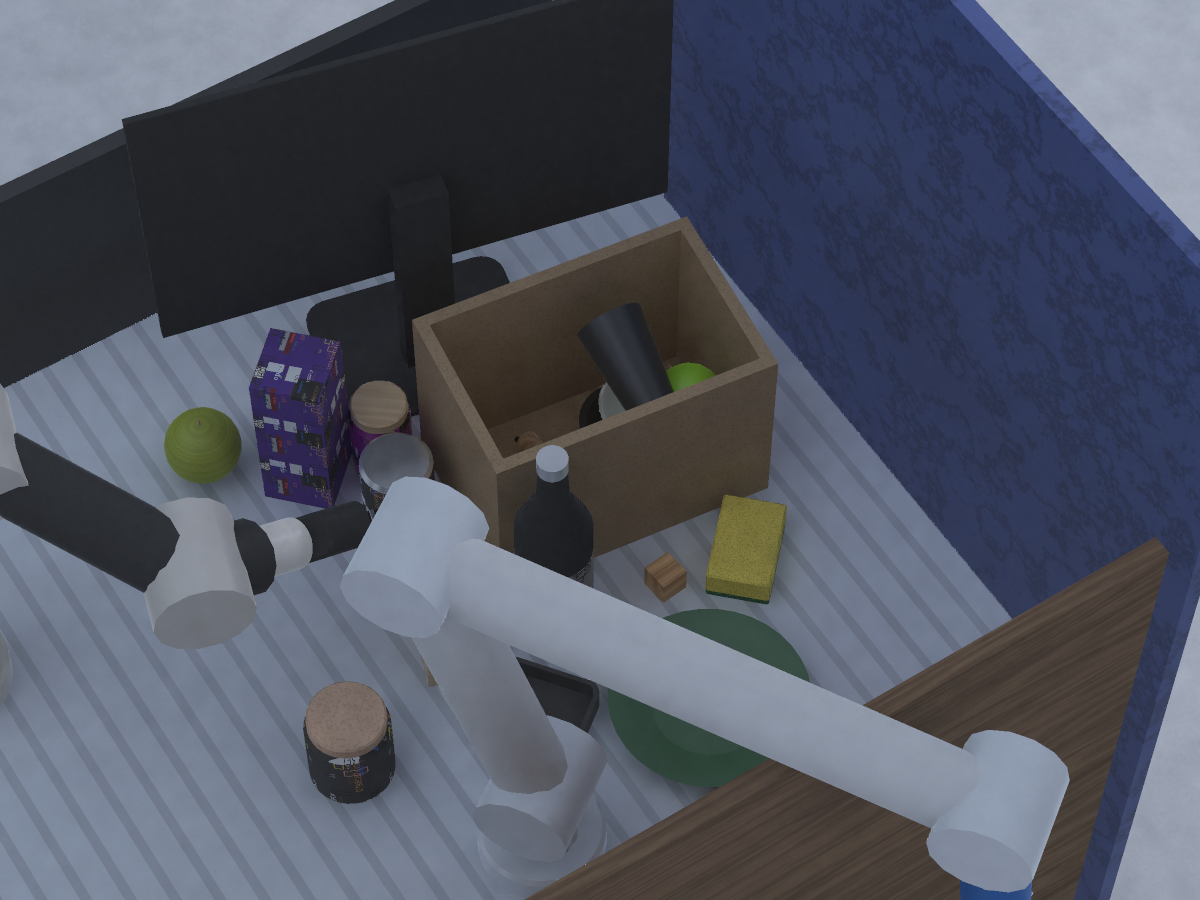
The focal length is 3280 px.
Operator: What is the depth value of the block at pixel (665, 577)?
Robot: 3.27m
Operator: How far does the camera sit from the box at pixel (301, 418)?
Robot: 3.21m
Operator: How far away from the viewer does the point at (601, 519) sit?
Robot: 3.26m
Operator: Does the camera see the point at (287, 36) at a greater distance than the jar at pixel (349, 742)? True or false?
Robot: true
